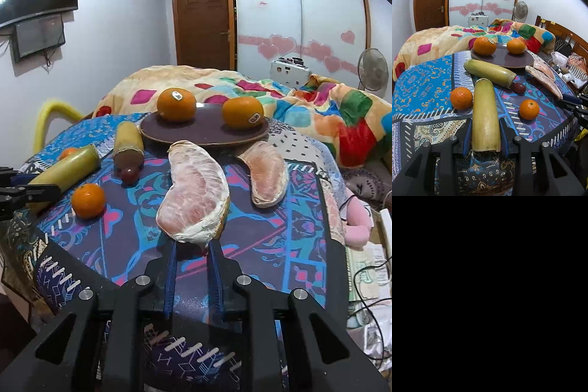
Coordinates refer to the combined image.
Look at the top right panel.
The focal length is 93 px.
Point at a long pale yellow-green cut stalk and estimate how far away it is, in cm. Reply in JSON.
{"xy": [485, 114], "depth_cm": 10.8}
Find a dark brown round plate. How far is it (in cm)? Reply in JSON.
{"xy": [516, 60], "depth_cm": 25.6}
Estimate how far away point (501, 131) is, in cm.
9.3
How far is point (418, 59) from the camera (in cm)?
37.9
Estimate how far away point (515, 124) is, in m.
0.133
